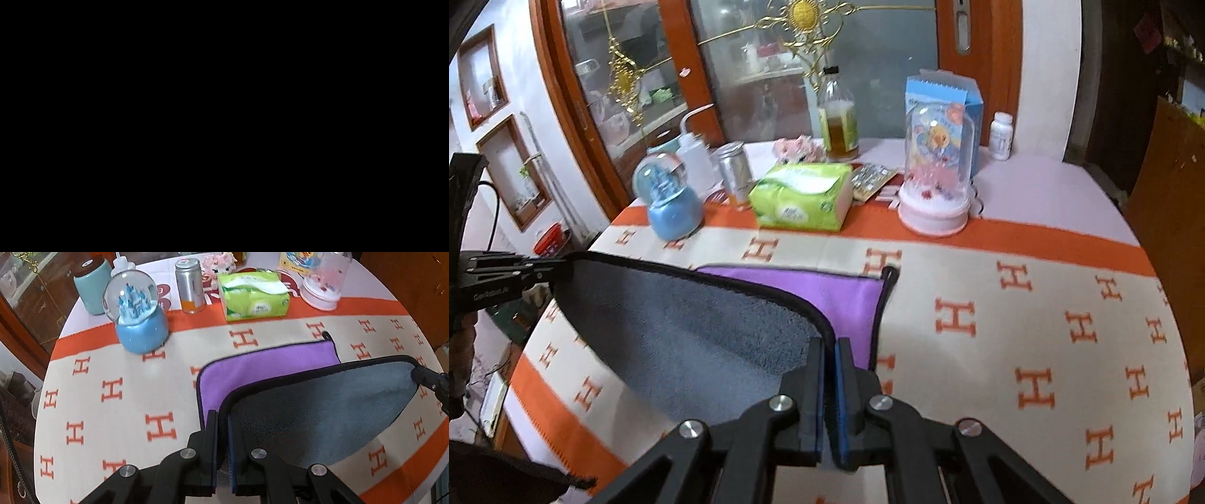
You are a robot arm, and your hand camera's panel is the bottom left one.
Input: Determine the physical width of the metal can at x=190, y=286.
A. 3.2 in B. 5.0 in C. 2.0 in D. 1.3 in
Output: C
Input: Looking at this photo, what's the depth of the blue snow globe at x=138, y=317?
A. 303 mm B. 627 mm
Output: A
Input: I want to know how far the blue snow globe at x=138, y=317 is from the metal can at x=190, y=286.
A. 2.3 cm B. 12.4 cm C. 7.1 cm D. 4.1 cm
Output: B
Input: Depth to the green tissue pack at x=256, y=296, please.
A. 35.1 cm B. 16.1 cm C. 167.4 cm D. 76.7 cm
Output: A
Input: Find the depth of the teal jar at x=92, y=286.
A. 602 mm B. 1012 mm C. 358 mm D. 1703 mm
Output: C
